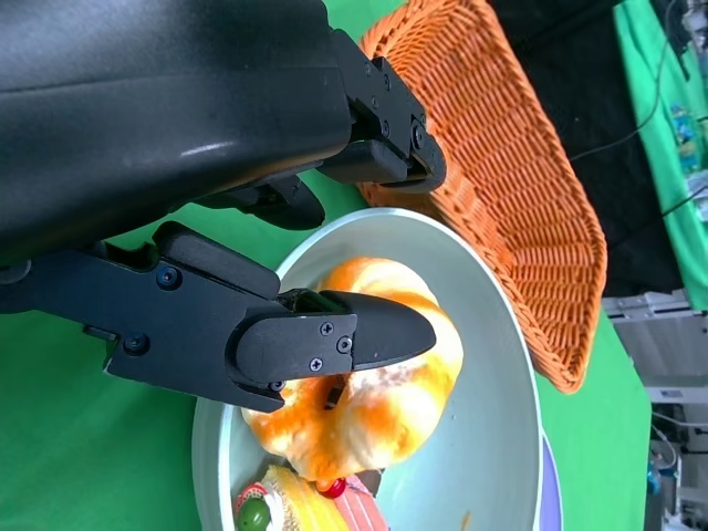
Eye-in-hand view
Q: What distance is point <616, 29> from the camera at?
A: around 67.4 centimetres
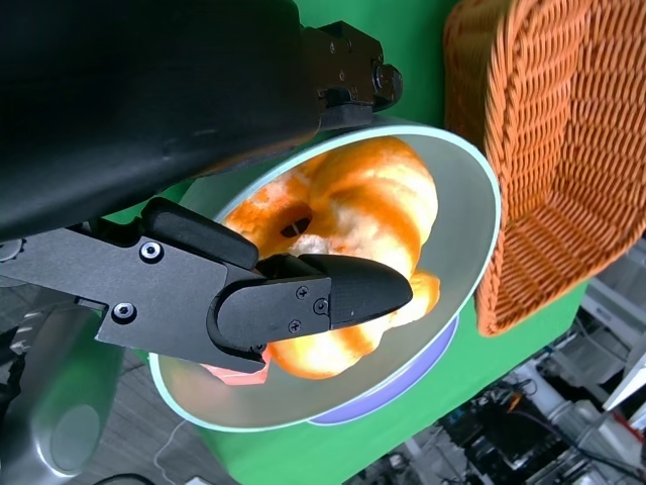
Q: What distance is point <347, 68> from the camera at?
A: around 13.8 centimetres
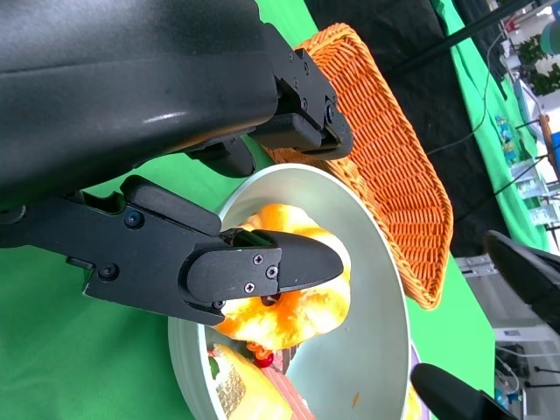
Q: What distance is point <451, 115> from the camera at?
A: around 82.4 centimetres
